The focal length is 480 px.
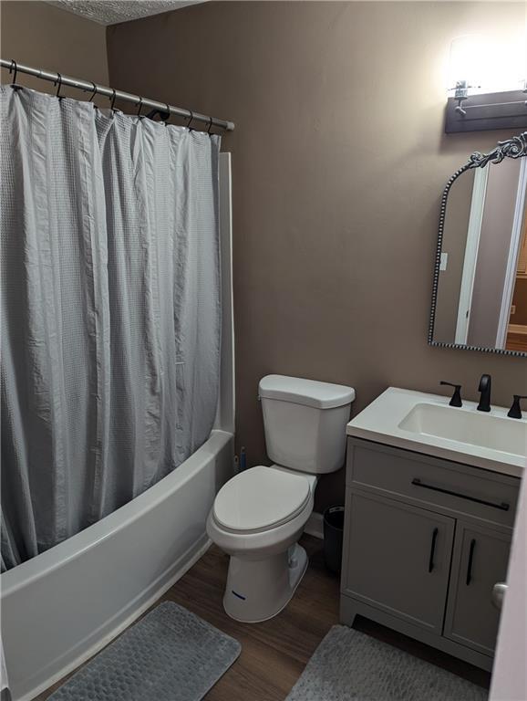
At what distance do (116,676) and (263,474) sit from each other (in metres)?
0.92

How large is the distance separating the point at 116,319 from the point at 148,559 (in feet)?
3.32

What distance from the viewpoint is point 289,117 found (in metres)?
2.16

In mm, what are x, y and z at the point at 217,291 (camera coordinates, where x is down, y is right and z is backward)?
(-294, -230, -2420)

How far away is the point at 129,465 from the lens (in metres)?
2.05

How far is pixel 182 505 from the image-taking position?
87.5 inches

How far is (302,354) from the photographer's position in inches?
93.4

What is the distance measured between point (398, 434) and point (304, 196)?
45.4 inches

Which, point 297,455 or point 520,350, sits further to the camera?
point 297,455

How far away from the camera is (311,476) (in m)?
2.25

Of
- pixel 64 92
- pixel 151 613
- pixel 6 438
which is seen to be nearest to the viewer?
pixel 6 438

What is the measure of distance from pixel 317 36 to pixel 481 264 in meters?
1.16

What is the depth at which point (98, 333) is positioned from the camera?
1.79 metres

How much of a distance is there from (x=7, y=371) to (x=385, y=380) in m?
1.50

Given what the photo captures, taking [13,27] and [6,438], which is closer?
[6,438]

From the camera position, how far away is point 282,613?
203 centimetres

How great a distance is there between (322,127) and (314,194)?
28 cm

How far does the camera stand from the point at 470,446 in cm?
160

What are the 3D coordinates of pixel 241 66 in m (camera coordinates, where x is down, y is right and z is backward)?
(-1.30, -0.10, -2.22)

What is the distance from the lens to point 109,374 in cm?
185

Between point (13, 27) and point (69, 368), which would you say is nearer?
point (69, 368)

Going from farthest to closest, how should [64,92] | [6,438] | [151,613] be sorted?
[64,92]
[151,613]
[6,438]

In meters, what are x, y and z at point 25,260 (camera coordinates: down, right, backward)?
(-0.29, -0.75, -1.54)
